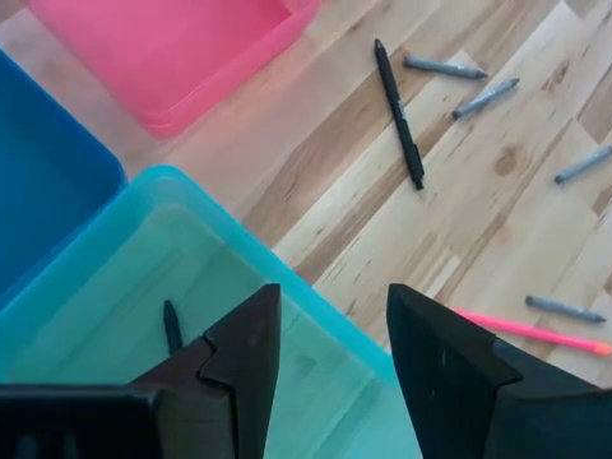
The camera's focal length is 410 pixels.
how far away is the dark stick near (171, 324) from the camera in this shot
Approximately 301 millimeters.
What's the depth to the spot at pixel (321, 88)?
Approximately 367 millimeters.
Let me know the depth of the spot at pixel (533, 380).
Approximately 60 millimeters.
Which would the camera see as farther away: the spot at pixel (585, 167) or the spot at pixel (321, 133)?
The spot at pixel (585, 167).
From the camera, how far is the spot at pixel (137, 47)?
Approximately 331 millimeters.
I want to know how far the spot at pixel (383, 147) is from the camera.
Approximately 373 millimeters.
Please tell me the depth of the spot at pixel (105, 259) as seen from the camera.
Approximately 297 millimeters.
